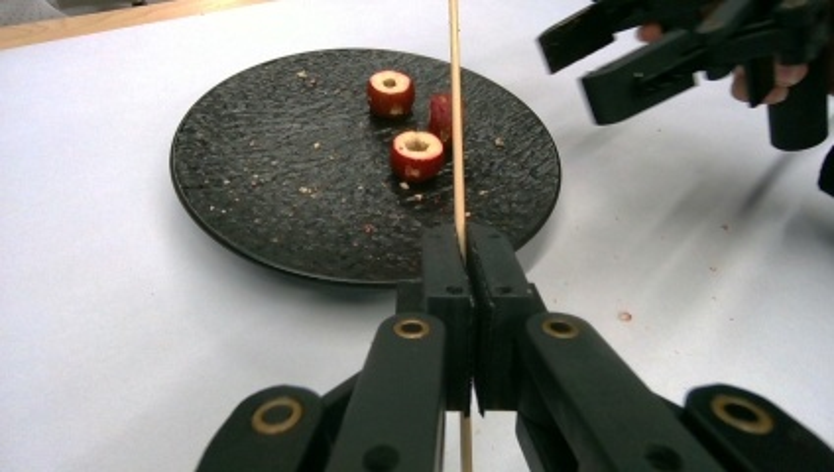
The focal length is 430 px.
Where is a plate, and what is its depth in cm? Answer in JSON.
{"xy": [288, 187], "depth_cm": 21.8}
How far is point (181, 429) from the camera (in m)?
0.15
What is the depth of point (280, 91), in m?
0.27
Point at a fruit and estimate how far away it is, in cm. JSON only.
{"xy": [417, 160], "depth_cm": 22.3}
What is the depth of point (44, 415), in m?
0.15
